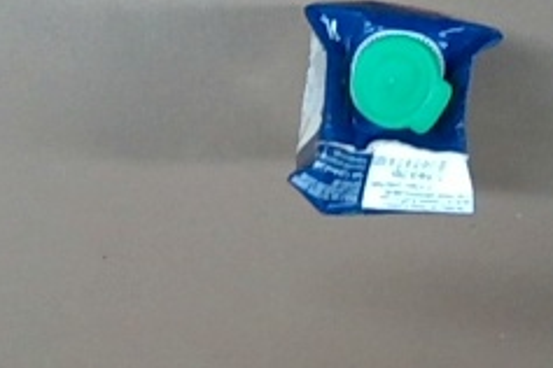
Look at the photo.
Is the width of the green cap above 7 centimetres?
no
